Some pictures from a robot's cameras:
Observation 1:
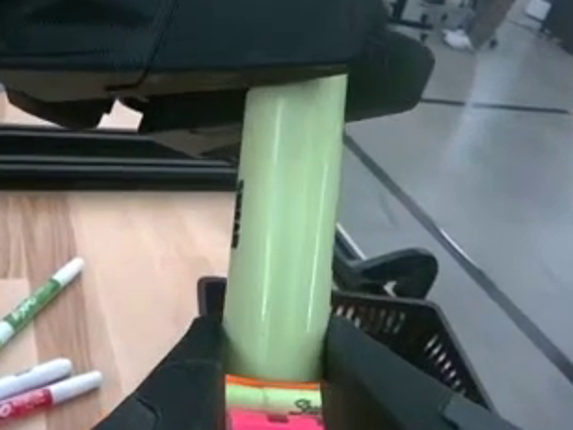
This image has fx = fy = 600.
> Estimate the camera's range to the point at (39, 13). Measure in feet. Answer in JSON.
{"result_ft": 0.4}
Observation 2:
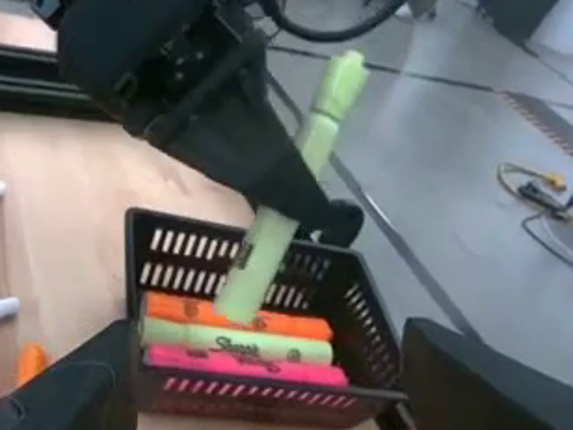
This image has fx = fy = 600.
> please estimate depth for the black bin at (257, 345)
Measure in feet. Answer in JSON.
{"result_ft": 1.1}
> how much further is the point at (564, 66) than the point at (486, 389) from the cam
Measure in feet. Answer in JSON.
{"result_ft": 17.5}
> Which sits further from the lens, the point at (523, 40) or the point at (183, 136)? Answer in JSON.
{"result": "point at (523, 40)"}
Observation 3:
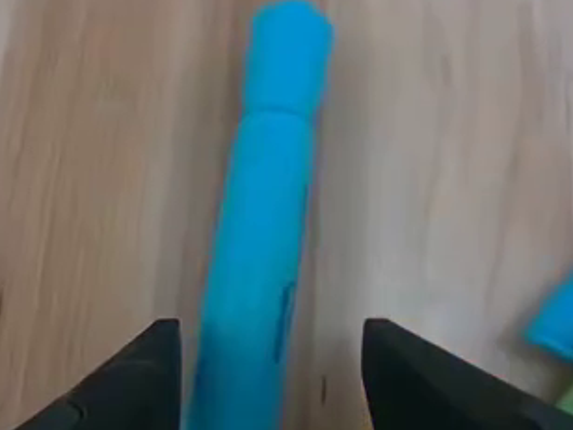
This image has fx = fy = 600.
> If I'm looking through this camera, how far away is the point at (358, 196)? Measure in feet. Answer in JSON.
{"result_ft": 0.4}
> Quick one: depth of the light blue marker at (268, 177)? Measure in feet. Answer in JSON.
{"result_ft": 0.4}
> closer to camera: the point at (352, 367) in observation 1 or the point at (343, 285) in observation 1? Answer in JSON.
{"result": "point at (352, 367) in observation 1"}
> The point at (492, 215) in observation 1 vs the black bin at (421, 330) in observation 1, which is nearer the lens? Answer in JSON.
{"result": "black bin at (421, 330) in observation 1"}
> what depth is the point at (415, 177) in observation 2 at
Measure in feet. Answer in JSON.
{"result_ft": 9.3}
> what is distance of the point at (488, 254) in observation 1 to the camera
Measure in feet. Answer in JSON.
{"result_ft": 8.0}
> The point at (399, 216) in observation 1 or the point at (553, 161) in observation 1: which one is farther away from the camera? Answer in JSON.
{"result": "point at (553, 161) in observation 1"}
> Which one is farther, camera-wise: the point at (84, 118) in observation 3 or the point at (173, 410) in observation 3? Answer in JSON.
{"result": "point at (84, 118) in observation 3"}
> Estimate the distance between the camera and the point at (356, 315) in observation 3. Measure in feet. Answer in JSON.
{"result_ft": 0.4}
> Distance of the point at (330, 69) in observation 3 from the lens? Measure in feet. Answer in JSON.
{"result_ft": 0.5}
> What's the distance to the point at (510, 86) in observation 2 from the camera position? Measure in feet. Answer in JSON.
{"result_ft": 15.0}
